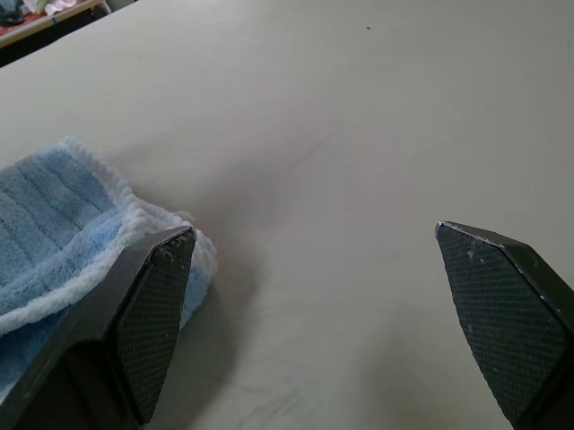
### From this vantage point, how far off is the point at <291, 240>, in centimetres?
18.1 cm

### How much distance separates the camera from the point at <534, 319>, in centimetres?
6.4 cm

### How far back is the point at <247, 330> relative to the point at <479, 356>, as seen by the camera, in centimetres?
7.2 cm

### Camera distance of the point at <78, 250>, in centimetres?
14.4 cm

### how far away is the point at <293, 160> from the camera in this shot
In centimetres, please.
22.2 cm

### How far is the point at <534, 319> away from the point at <479, 356>, in centimetres?
2.2 cm

### Looking at this photo, what's the depth of the point at <310, 379>, in centimetres?
13.4 cm

### Could you work out the distance between the point at <247, 330> and the point at <291, 240>, in centimetres?
5.0 cm

